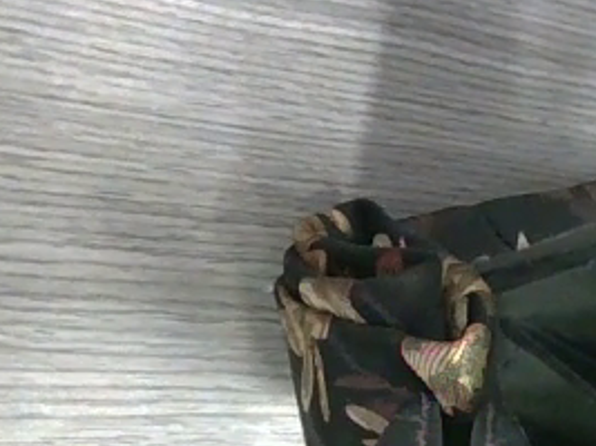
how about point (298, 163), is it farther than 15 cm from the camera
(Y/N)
Y

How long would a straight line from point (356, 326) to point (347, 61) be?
7.7 cm

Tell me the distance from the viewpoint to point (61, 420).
20.3 cm

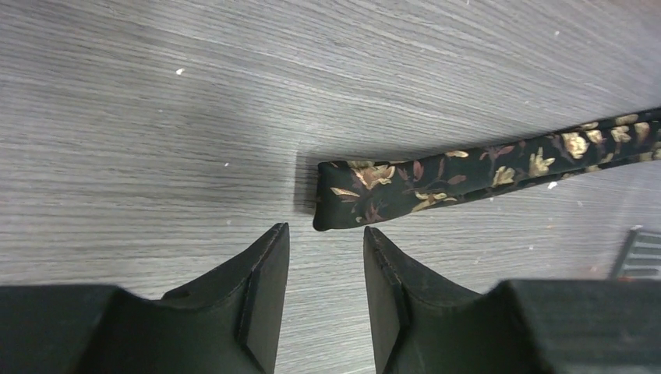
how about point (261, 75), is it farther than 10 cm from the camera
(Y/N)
Y

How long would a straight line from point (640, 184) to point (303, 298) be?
43.1 cm

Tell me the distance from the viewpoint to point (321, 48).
16.7 cm

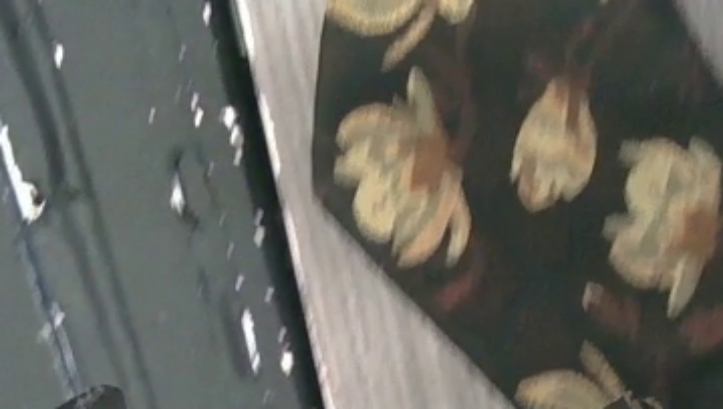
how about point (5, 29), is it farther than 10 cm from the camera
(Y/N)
Y

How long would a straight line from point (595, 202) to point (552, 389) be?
3.9 cm

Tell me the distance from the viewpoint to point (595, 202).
17.7 cm

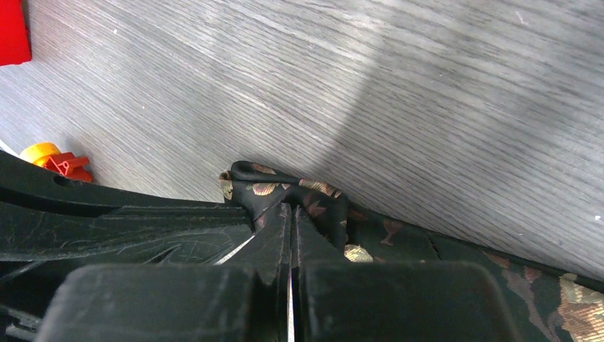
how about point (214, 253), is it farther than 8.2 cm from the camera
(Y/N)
Y

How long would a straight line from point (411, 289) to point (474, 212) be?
9.8 cm

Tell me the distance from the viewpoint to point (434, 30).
9.8 cm

